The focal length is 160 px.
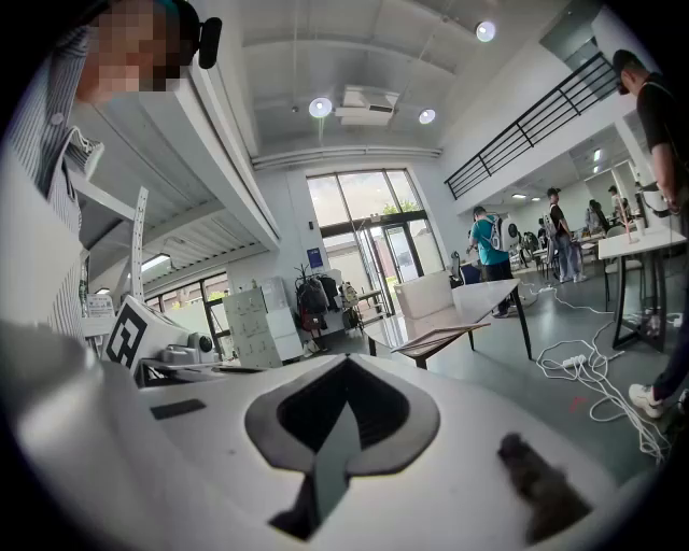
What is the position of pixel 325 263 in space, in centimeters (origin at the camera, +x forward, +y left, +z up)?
(375.7, 54.9, 27.2)

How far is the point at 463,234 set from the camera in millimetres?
4634

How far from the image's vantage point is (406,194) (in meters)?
4.852

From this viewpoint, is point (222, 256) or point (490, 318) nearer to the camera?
point (490, 318)

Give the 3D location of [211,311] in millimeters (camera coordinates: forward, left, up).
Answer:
(3360, 3517, -943)

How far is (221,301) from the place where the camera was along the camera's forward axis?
3.426m

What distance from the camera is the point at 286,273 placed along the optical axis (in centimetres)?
355.3

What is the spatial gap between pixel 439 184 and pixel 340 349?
5.920 m

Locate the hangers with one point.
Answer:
[436, 342]

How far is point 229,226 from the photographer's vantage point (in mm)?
2360

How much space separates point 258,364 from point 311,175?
16.534ft

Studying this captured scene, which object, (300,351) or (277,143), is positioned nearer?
(300,351)

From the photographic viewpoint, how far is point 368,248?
380.3cm

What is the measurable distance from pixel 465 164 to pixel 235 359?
8.248 metres

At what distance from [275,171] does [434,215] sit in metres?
4.853

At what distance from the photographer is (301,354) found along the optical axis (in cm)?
289.6

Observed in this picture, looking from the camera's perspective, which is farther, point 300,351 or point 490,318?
point 300,351

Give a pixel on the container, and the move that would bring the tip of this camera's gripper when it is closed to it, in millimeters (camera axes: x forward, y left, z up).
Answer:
(440, 294), offset (876, -612, -76)

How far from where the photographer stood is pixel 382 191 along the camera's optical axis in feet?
15.409
